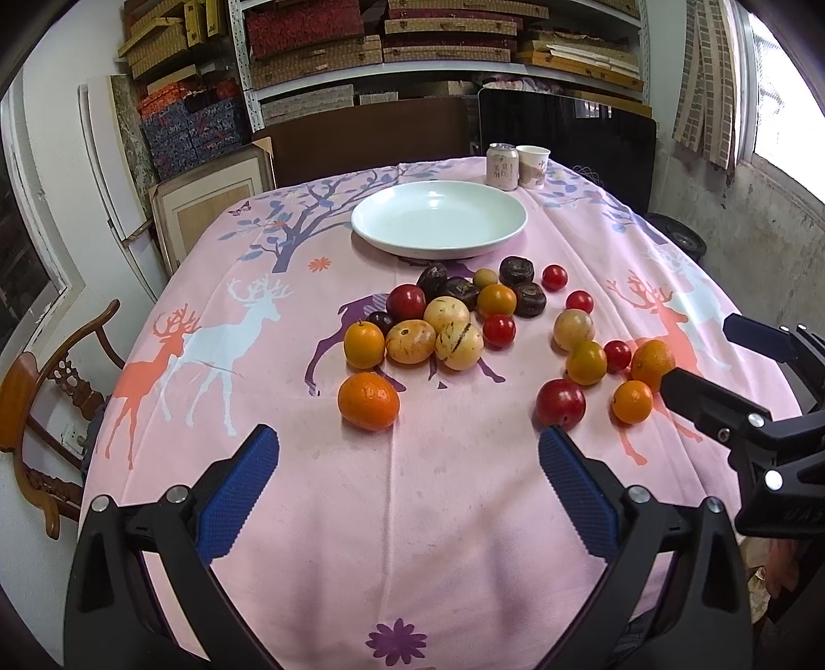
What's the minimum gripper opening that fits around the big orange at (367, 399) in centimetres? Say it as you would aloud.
five centimetres
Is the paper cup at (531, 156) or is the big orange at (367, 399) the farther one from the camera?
the paper cup
